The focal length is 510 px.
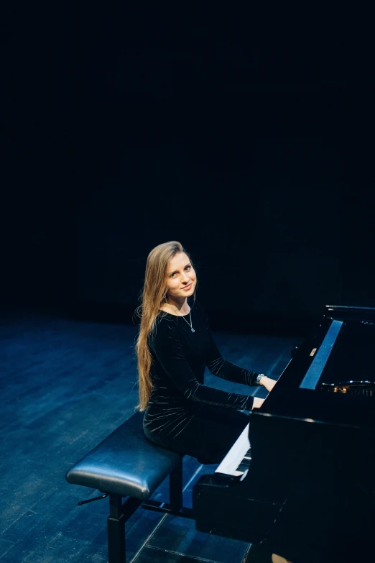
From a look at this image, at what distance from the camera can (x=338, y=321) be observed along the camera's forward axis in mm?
2477

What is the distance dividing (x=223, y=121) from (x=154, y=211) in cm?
130

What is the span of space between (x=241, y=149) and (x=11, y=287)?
436 centimetres

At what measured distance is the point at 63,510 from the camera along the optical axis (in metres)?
2.62

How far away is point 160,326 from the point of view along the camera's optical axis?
2.07 meters

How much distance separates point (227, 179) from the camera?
587 cm

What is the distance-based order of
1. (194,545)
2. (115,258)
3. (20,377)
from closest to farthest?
(194,545) → (20,377) → (115,258)

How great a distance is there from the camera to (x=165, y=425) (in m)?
2.13

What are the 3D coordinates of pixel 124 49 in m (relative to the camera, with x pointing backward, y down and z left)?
(-5.88, -2.64, 0.72)

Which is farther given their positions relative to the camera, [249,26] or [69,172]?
[69,172]

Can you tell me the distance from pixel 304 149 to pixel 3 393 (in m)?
3.89

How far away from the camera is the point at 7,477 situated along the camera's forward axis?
2955 millimetres

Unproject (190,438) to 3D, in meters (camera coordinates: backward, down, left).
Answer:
(-2.12, 0.65, -0.01)

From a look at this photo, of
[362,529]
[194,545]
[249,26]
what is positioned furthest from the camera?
[249,26]

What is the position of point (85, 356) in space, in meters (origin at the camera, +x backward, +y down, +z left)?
(-5.19, 0.76, 1.03)

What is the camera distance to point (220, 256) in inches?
237

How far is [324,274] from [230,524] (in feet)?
14.8

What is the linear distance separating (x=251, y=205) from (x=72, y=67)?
2.68 meters

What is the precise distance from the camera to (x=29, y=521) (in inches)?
99.7

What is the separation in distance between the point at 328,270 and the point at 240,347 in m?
1.31

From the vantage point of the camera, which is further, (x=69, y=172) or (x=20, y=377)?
(x=69, y=172)

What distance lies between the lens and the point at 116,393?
13.8 ft

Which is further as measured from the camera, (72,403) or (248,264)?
(248,264)
